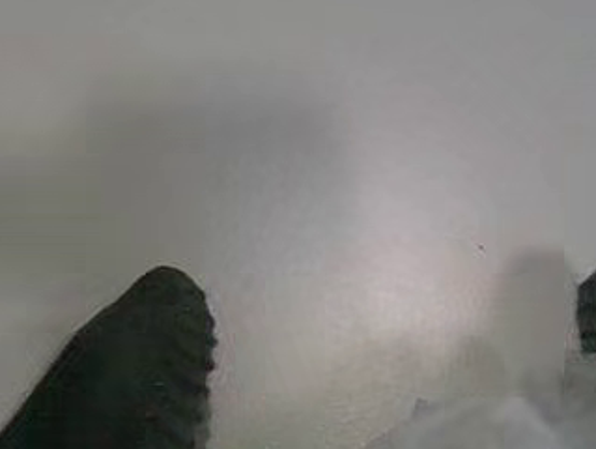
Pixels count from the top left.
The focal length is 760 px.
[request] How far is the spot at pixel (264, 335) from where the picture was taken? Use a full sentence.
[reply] The spot at pixel (264, 335) lies at roughly 0.112 meters from the camera.
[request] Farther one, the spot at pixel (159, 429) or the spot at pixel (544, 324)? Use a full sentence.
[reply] Between the spot at pixel (544, 324) and the spot at pixel (159, 429), the one that lies farther from the camera is the spot at pixel (544, 324).
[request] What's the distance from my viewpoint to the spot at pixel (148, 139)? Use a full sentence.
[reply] The camera sees the spot at pixel (148, 139) at a depth of 0.130 meters.
